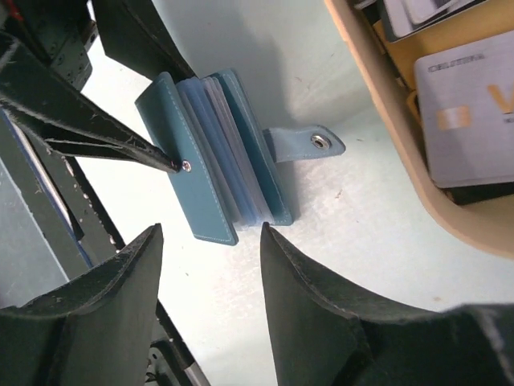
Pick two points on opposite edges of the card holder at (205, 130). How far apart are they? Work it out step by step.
Real span ≈ 10.8 cm
Edge pixels: (140, 95), (285, 200)
Span in the image = √((285 − 140)² + (200 − 95)²) = 179 px
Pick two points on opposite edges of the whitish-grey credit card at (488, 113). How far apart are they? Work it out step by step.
Real span ≈ 5.6 cm
Edge pixels: (482, 40), (495, 181)
Span in the image = √((495 − 482)² + (181 − 40)²) = 142 px
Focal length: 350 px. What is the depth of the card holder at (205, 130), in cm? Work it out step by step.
Distance = focal length × real span ÷ span in the image = 350 × 10.8 ÷ 179 = 21.1 cm
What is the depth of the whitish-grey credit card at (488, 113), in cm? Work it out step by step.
Distance = focal length × real span ÷ span in the image = 350 × 5.6 ÷ 142 = 13.8 cm
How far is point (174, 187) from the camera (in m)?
0.23
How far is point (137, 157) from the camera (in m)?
0.21
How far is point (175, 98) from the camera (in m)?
0.19
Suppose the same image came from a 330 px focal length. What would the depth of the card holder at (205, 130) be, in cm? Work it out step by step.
Distance = focal length × real span ÷ span in the image = 330 × 10.8 ÷ 179 = 19.9 cm
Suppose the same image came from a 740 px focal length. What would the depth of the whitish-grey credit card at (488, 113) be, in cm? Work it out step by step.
Distance = focal length × real span ÷ span in the image = 740 × 5.6 ÷ 142 = 29.2 cm
